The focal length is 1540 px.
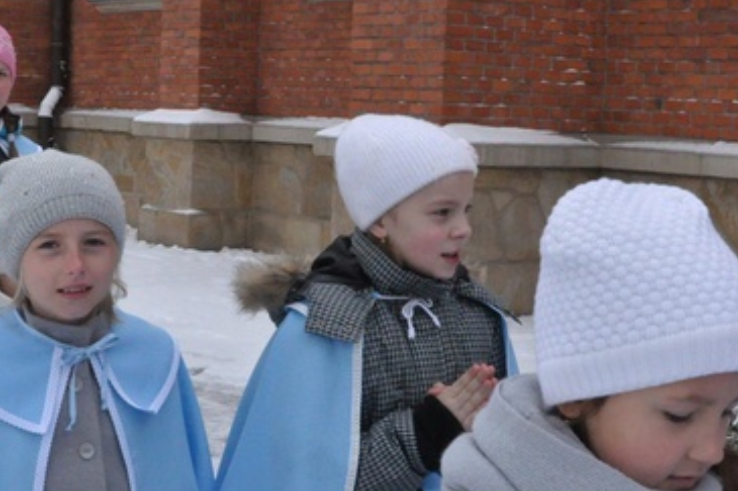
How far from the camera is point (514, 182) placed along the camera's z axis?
10.1 metres

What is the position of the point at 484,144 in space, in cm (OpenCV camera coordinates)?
(72, -64, 981)

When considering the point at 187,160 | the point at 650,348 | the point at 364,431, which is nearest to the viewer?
the point at 650,348

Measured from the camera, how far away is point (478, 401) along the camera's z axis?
2.92 m

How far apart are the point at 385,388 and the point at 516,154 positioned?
6.96 metres

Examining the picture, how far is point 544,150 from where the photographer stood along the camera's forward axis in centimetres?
1006

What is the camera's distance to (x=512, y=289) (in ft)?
33.9

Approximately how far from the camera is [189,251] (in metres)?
13.5

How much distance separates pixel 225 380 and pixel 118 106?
742 cm

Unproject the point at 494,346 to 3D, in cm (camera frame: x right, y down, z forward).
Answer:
(26, 21, 327)

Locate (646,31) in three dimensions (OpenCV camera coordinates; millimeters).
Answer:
(1789, -1386, 10189)

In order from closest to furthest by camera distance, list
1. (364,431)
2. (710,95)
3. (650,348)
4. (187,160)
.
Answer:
1. (650,348)
2. (364,431)
3. (710,95)
4. (187,160)

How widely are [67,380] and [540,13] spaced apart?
7.64 meters

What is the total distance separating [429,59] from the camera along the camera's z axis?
32.4 ft

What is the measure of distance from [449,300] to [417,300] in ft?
0.28

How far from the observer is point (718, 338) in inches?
66.4

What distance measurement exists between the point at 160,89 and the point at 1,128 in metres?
8.85

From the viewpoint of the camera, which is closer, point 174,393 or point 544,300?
point 544,300

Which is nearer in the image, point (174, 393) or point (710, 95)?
point (174, 393)

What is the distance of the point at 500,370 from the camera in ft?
10.9

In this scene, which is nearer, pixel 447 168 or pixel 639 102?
pixel 447 168

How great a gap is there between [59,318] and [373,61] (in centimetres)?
752

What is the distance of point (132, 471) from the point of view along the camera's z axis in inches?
116
